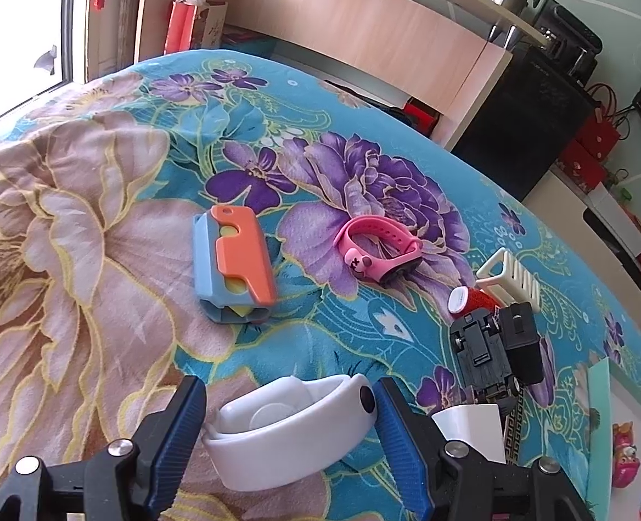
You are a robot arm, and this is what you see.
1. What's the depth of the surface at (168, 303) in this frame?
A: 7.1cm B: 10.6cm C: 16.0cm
C
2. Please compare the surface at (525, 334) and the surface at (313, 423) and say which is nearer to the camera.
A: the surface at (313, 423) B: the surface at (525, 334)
A
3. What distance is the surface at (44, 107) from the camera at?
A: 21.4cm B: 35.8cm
A
